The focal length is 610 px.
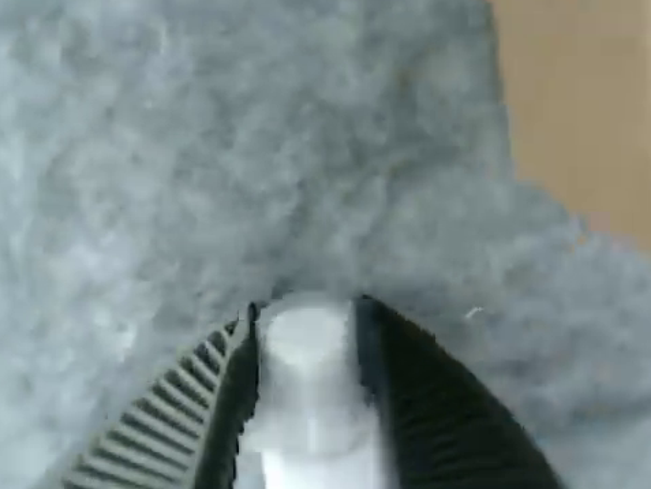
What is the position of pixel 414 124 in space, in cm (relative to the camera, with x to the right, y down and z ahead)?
(1.5, -2.0, 10.6)

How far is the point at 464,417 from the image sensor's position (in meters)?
0.099

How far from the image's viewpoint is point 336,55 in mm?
102

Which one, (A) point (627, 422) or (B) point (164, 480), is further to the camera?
(A) point (627, 422)

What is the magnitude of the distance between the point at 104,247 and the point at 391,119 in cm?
5.6

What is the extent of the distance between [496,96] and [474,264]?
0.030m

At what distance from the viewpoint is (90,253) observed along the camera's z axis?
0.111 metres

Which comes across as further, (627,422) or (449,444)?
(627,422)

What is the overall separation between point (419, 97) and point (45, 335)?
0.265ft

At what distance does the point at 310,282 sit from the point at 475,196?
0.034m

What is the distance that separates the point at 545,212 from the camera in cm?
11.1

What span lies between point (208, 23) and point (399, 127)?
0.036 metres

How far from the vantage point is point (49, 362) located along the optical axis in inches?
4.61

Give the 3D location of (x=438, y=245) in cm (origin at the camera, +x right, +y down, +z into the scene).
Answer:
(2.1, 0.0, 11.2)

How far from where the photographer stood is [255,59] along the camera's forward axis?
0.102 metres

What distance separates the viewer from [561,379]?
12.1 cm

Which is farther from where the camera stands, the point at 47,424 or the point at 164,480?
the point at 47,424

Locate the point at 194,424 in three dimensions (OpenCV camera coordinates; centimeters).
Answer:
(-2.1, 2.9, 9.8)

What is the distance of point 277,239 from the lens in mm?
111

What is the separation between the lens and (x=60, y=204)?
0.355 feet

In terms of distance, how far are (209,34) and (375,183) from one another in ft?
0.121
